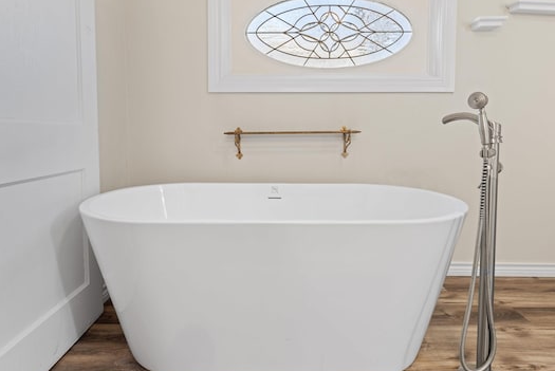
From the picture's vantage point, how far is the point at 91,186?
215 centimetres

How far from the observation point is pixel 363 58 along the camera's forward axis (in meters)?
2.76

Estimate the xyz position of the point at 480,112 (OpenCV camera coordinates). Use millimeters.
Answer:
(647, -232, 1497)

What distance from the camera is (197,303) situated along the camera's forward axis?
1.58m

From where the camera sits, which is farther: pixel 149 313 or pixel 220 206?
pixel 220 206

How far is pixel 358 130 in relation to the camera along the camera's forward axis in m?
2.74

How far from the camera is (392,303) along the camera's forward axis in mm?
1575

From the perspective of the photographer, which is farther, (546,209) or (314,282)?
(546,209)

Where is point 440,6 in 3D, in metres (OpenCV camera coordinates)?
(0.92, -1.00, 2.66)

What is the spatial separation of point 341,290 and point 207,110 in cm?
157

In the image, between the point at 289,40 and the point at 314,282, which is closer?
the point at 314,282

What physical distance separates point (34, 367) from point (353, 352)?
110 centimetres

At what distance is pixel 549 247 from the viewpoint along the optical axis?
2.77m

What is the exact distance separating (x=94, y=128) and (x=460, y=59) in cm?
200

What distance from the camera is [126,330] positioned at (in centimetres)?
171

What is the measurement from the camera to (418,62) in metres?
2.73

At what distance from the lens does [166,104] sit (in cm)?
276

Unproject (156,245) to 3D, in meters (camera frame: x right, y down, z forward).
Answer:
(-0.39, 0.20, 1.52)

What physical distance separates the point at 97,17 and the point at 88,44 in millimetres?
263

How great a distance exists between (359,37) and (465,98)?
2.31 feet

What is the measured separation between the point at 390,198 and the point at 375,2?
115cm
